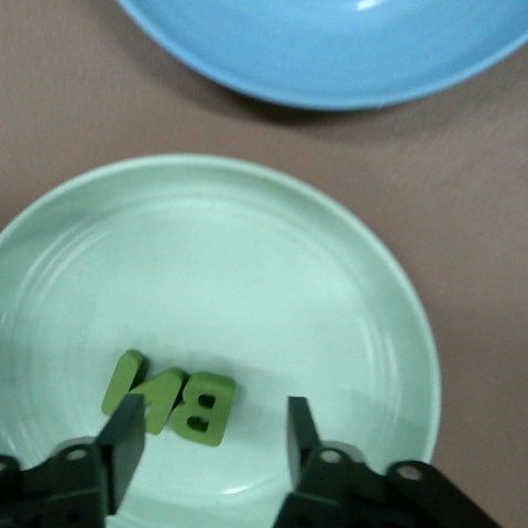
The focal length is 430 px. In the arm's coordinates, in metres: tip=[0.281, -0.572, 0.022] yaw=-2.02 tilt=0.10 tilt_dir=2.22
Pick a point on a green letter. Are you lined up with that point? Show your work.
Green letter: pixel (200, 418)
Where the gripper would land: (218, 413)
Offset right in the image ~ -0.009 m
Offset up in the image ~ -0.005 m
Image right, in the arm's axes = (cos(yaw), sin(yaw)) = (cos(-2.02), sin(-2.02)) = (-0.434, -0.901)
Image up, in the arm's axes = (-sin(yaw), cos(yaw)) = (0.901, -0.434)
Move = offset right * image right + offset up * image up = -0.009 * (-0.434, -0.901) + (-0.005) * (0.901, -0.434) = (-0.001, 0.010) m
Goal = tip + move = (0.281, -0.572) + (-0.001, 0.010) = (0.280, -0.562) m
Distance to move = sqrt((-0.001)**2 + 0.010**2) = 0.010 m
Lined up (within 0.02 m)? 0.010 < 0.02, so yes
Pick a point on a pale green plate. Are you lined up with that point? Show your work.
Pale green plate: pixel (206, 263)
Where the gripper would land: (218, 413)
Offset right in the image ~ -0.005 m
Offset up in the image ~ 0.061 m
Image right, in the arm's axes = (cos(yaw), sin(yaw)) = (cos(-2.02), sin(-2.02)) = (-0.434, -0.901)
Image up, in the arm's axes = (-sin(yaw), cos(yaw)) = (0.901, -0.434)
Move = offset right * image right + offset up * image up = -0.005 * (-0.434, -0.901) + 0.061 * (0.901, -0.434) = (0.057, -0.022) m
Goal = tip + move = (0.281, -0.572) + (0.057, -0.022) = (0.338, -0.594) m
Distance to move = sqrt(0.057**2 + (-0.022)**2) = 0.061 m
Lined up (within 0.02 m)? 0.061 >= 0.02, so no
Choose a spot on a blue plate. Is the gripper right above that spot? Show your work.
Blue plate: pixel (306, 54)
Where the gripper would land: (218, 413)
Offset right in the image ~ 0.036 m
Offset up in the image ~ 0.139 m
Image right, in the arm's axes = (cos(yaw), sin(yaw)) = (cos(-2.02), sin(-2.02)) = (-0.434, -0.901)
Image up, in the arm's axes = (-sin(yaw), cos(yaw)) = (0.901, -0.434)
Move = offset right * image right + offset up * image up = 0.036 * (-0.434, -0.901) + 0.139 * (0.901, -0.434) = (0.110, -0.093) m
Goal = tip + move = (0.281, -0.572) + (0.110, -0.093) = (0.391, -0.665) m
Distance to move = sqrt(0.110**2 + (-0.093)**2) = 0.144 m
Lined up (within 0.02 m)? 0.144 >= 0.02, so no
